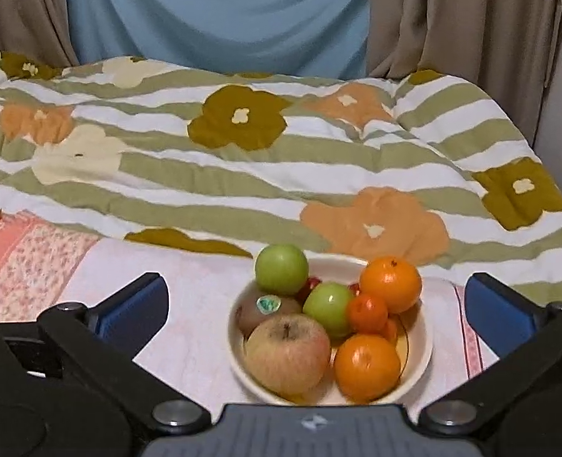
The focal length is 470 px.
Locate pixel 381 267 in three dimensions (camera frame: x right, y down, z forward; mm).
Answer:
(95, 38, 440)

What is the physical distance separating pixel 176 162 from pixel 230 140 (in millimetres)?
142

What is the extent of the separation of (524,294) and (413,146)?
17.68 inches

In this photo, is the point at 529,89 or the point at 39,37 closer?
the point at 529,89

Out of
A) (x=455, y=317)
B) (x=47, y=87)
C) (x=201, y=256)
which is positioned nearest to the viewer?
(x=455, y=317)

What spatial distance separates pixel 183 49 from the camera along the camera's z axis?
1616mm

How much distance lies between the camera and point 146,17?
5.104ft

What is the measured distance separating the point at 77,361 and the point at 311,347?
12.51 inches

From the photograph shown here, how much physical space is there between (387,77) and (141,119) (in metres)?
0.771

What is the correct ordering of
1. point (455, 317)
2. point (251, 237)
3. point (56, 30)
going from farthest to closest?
point (56, 30)
point (251, 237)
point (455, 317)

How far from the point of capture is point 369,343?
398 mm

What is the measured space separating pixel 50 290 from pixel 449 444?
53.9 cm

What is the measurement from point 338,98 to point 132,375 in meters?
1.252

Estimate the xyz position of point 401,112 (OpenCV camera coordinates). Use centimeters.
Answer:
(33.9, -32.4, 125.1)

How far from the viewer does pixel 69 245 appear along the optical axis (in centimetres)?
56.2

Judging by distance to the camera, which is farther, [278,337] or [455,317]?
[455,317]

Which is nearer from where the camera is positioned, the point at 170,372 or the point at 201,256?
the point at 170,372

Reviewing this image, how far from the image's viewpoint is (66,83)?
137.9 cm

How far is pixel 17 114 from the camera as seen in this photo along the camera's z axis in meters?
1.107

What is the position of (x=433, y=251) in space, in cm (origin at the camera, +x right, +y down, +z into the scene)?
(27.6, 4.6, 81.8)

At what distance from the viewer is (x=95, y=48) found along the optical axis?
5.361 feet

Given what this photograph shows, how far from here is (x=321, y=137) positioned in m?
1.020

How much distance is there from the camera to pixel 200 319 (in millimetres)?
481
